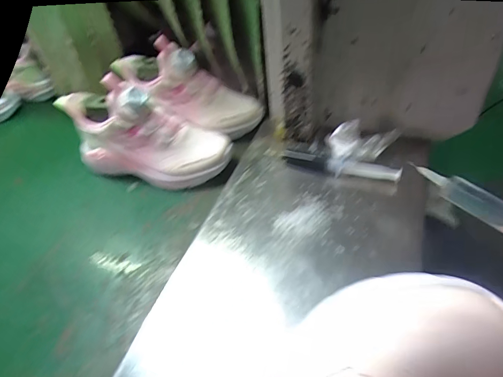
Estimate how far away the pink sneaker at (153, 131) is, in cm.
48.4
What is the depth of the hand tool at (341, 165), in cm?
45.1
